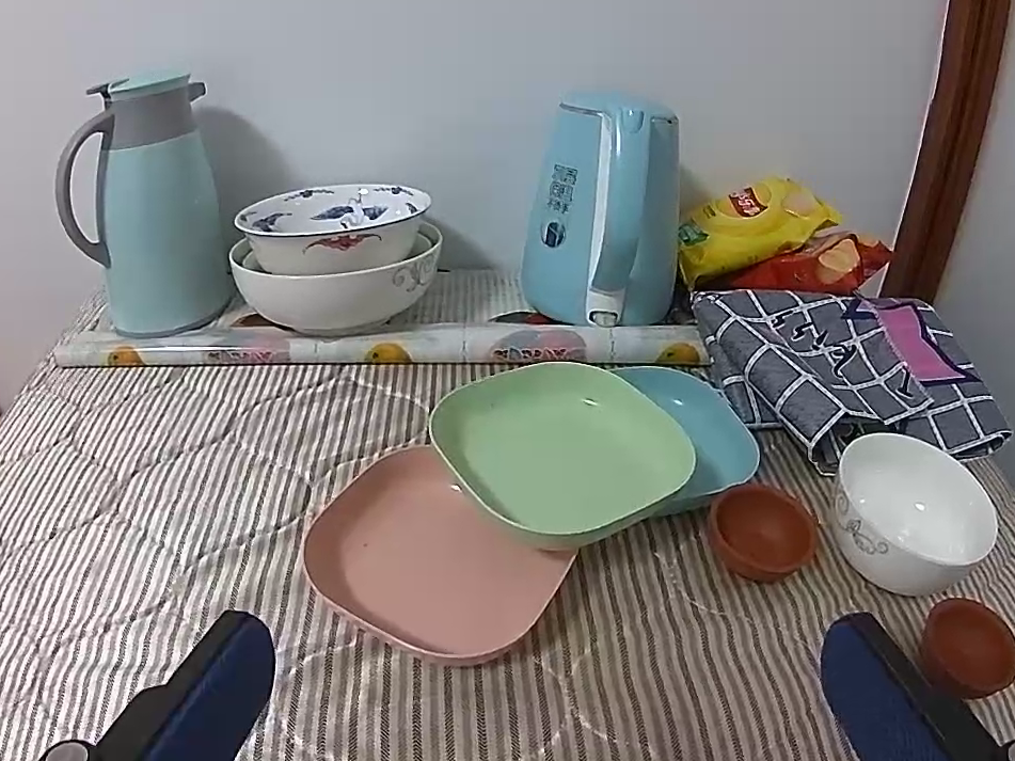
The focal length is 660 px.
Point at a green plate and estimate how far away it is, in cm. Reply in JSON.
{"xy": [560, 452], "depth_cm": 42.0}
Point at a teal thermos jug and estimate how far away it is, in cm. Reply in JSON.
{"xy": [155, 206], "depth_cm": 48.1}
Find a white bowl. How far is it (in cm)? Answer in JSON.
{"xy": [913, 510], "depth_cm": 41.9}
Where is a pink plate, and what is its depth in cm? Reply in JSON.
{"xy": [432, 558], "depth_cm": 38.0}
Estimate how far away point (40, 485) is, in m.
0.389
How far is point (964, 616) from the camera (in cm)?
34.0
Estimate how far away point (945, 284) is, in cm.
72.0
